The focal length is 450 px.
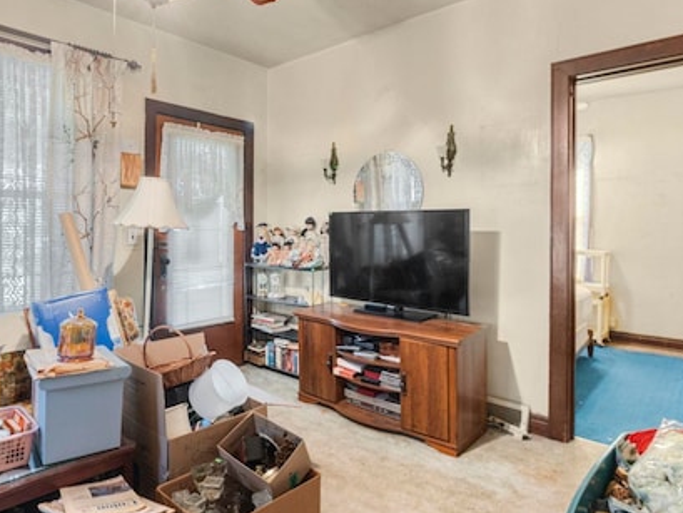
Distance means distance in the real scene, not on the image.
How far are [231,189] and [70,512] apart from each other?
9.22 ft

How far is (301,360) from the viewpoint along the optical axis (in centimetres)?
316

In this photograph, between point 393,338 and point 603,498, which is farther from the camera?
point 393,338

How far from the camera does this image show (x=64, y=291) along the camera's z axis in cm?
269

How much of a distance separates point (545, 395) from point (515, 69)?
1.95 meters

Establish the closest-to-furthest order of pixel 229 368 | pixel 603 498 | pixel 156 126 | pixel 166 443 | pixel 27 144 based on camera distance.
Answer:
pixel 603 498 < pixel 166 443 < pixel 229 368 < pixel 27 144 < pixel 156 126

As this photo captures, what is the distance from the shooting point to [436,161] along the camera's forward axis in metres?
3.10

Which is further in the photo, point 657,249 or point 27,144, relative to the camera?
point 657,249

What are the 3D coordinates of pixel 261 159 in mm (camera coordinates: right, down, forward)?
(-741, -894, 4032)

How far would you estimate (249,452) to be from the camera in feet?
6.04

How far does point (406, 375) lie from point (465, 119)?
1667 millimetres

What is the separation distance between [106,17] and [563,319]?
347 cm

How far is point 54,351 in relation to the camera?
155 centimetres

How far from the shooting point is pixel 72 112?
2670mm

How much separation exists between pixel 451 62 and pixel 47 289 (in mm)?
2926

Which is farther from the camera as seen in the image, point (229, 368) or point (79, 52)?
point (79, 52)

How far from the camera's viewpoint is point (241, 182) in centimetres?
384

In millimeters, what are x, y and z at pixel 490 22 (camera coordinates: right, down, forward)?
(926, -1475, 2793)

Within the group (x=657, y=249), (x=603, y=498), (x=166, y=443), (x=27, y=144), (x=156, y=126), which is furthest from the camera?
(x=657, y=249)

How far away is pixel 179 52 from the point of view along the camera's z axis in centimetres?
332

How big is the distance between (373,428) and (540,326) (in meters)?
1.17

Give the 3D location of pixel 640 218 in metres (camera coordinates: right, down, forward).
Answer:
(3.19, -0.43, 4.97)

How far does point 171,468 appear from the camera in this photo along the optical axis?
1.68 metres
